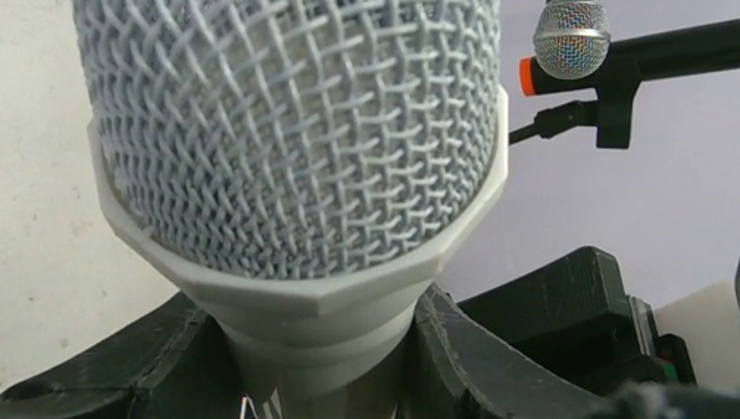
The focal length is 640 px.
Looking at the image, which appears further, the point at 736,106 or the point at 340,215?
the point at 736,106

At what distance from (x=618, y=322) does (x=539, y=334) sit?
0.021m

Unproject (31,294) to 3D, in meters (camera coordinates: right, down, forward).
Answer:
(-0.197, 0.050, 0.362)

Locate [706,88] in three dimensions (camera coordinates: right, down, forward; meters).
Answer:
(0.369, -0.132, 0.705)

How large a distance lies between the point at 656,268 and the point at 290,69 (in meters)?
0.812

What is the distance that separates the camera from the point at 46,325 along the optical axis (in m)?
0.363

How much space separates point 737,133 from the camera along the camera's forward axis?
71.2 centimetres

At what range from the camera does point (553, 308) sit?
17.5cm

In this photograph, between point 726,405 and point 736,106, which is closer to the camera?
point 726,405

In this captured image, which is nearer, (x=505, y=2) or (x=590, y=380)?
(x=590, y=380)

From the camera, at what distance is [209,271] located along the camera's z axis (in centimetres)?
7.1

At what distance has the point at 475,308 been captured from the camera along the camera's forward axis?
0.627 ft

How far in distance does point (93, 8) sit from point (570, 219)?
0.790 meters

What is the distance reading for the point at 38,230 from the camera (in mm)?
378

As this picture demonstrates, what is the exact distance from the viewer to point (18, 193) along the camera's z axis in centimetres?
37.3

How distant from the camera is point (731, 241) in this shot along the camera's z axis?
75.1cm

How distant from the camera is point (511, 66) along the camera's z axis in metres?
0.761

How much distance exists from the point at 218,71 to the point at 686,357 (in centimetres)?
15.8

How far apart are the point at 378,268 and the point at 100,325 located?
37.2cm

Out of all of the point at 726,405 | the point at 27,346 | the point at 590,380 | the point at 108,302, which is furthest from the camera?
the point at 108,302

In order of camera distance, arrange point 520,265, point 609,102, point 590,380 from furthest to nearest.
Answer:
point 520,265 > point 609,102 > point 590,380

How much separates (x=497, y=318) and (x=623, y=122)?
1.250ft

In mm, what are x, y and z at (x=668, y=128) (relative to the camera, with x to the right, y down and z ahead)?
(338, -92, 730)
